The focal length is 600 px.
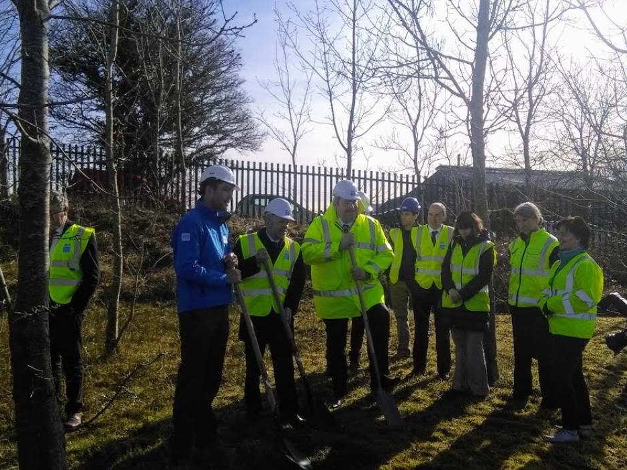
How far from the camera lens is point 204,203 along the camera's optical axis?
4370 millimetres

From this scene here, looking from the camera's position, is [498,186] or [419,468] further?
[498,186]

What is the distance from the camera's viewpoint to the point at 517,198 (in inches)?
605

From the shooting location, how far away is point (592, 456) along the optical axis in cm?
464

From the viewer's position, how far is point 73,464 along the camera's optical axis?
14.0 ft

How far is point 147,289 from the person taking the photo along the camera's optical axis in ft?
35.2

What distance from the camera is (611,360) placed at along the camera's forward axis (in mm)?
7788

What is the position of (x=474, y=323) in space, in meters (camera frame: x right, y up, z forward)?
(1.61, -0.89, 5.90)

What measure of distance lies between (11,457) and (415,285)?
445 centimetres

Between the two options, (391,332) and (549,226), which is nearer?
(391,332)

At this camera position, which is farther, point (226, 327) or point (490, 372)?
point (490, 372)

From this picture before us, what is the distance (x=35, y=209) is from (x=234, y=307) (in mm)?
7098

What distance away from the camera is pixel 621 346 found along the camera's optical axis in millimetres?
3899

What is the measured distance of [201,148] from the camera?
20320 mm

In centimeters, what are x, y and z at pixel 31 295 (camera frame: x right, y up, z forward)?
(-147, -32, 318)

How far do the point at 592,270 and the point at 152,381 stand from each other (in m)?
4.44

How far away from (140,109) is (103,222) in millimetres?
2631

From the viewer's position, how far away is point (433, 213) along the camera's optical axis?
721 cm

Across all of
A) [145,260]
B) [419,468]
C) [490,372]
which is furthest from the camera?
[145,260]

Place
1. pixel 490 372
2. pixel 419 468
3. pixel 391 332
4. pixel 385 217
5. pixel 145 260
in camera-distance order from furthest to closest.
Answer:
1. pixel 385 217
2. pixel 145 260
3. pixel 391 332
4. pixel 490 372
5. pixel 419 468

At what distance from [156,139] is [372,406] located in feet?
13.4

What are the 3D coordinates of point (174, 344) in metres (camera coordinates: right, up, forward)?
(-1.88, -1.49, 8.13)

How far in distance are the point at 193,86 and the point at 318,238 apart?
12.3 metres
